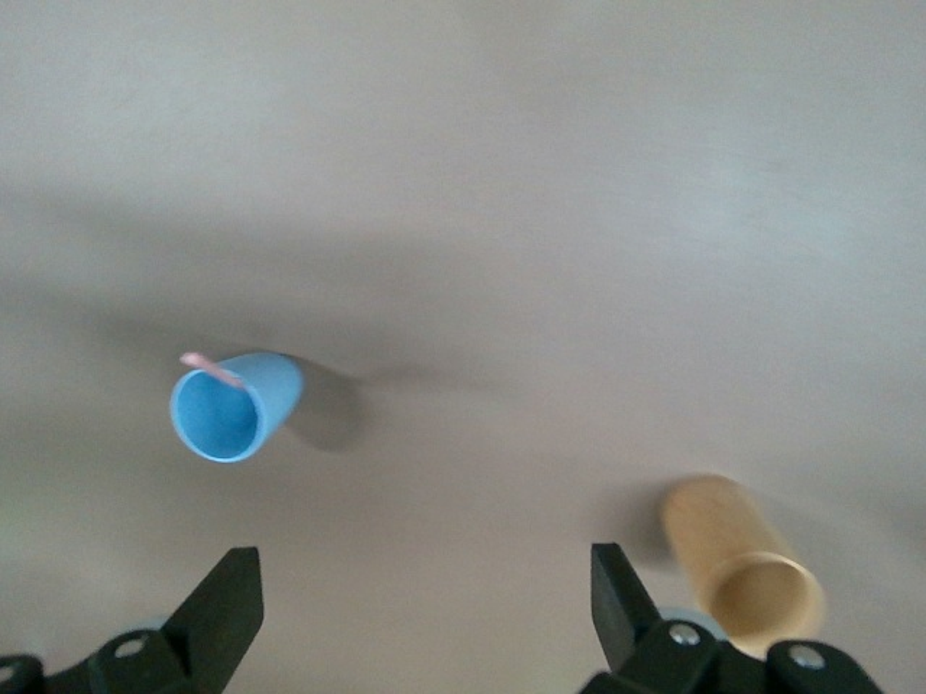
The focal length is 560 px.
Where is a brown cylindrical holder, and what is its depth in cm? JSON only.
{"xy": [750, 581], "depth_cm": 44.7}
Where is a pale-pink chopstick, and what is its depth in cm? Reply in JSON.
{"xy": [194, 360], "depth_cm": 43.1}
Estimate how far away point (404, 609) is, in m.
0.576
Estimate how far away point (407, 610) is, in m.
0.576
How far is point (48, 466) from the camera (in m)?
0.584
